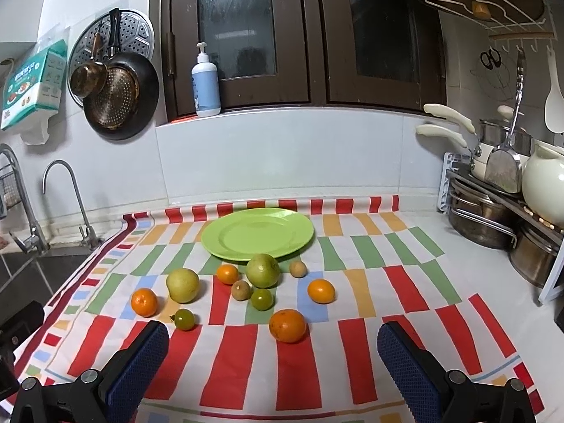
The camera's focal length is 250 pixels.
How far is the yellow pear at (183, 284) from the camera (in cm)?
35.0
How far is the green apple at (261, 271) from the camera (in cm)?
36.0
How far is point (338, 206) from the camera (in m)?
0.57
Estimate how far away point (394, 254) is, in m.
0.42
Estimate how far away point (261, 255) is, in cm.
36.4
